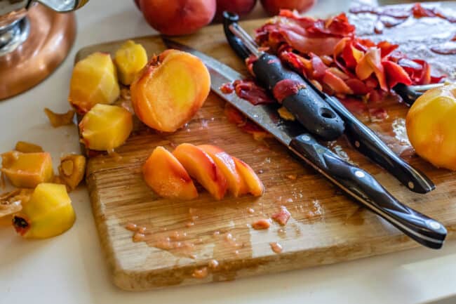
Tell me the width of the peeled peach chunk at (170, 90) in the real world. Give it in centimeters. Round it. 6 cm
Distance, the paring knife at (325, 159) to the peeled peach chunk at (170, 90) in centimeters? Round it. 13 cm
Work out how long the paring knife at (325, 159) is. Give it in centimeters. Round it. 24 cm
